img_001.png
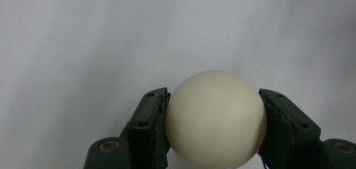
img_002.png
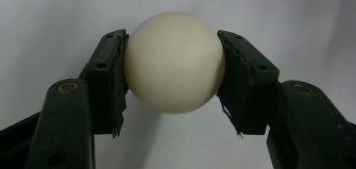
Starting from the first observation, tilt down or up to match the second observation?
down

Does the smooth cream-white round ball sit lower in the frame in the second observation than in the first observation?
no

